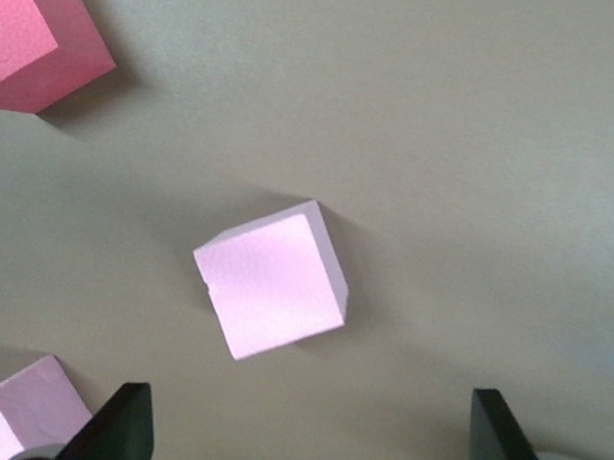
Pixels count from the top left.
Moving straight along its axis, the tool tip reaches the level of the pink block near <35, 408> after 0.140 m.
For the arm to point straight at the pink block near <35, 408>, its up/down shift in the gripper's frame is 0.064 m down.
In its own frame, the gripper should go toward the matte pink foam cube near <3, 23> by 0.159 m to the left and 0.145 m up.
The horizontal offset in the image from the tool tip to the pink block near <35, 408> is 0.169 m to the left.
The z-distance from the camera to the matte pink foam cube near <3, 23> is 0.265 m.
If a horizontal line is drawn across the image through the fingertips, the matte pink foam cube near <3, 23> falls above it.
